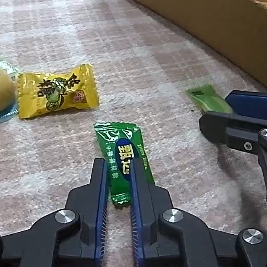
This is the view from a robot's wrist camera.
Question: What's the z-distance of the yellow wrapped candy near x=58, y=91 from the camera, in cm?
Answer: 14.0 centimetres

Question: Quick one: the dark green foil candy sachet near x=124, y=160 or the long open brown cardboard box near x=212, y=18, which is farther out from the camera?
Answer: the long open brown cardboard box

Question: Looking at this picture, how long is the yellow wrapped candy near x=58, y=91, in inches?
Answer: 1.8 inches

